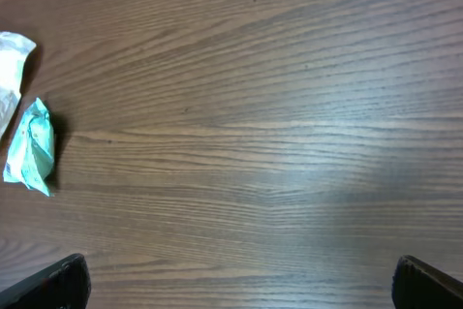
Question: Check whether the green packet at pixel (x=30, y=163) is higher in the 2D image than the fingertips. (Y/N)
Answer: Y

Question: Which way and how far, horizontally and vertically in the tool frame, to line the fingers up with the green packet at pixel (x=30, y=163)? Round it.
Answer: left: 28 cm / down: 11 cm

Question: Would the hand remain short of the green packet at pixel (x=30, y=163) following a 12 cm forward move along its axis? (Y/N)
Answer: Y

